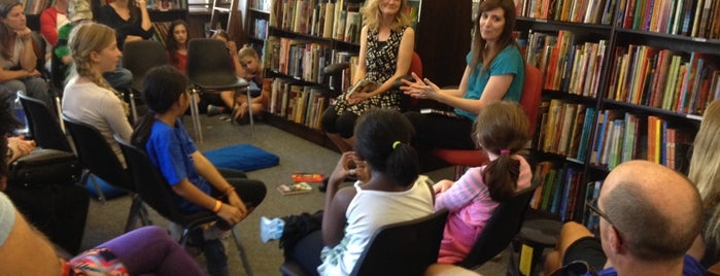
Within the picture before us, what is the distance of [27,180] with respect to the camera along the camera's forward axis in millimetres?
2295

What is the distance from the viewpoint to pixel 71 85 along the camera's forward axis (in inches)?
99.7

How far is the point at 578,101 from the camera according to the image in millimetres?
3219

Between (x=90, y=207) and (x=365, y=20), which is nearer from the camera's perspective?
(x=90, y=207)

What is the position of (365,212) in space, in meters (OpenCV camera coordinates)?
(0.01, 0.21, 1.59)

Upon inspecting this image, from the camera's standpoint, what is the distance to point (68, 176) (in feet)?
7.89

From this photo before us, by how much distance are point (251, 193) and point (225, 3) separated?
166 inches

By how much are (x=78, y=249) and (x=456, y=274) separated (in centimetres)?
184

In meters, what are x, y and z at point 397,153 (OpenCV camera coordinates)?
(0.11, 0.05, 1.62)

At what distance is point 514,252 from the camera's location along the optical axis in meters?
2.27

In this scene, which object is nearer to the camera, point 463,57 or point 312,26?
point 463,57

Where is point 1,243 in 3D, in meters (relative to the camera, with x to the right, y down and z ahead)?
(-0.72, 0.21, 1.13)

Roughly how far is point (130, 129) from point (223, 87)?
2023 mm

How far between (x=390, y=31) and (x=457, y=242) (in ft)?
6.40

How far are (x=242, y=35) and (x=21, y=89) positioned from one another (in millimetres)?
2165

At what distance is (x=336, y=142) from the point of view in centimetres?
376

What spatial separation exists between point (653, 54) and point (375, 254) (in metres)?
2.10

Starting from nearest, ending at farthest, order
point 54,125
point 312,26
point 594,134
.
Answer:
1. point 54,125
2. point 594,134
3. point 312,26

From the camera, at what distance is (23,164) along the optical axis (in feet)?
7.49

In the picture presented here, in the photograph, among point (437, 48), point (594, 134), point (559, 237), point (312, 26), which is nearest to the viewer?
point (559, 237)

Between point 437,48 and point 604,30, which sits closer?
point 604,30

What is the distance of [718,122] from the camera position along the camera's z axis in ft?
5.56

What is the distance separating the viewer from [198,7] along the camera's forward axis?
6.24 m
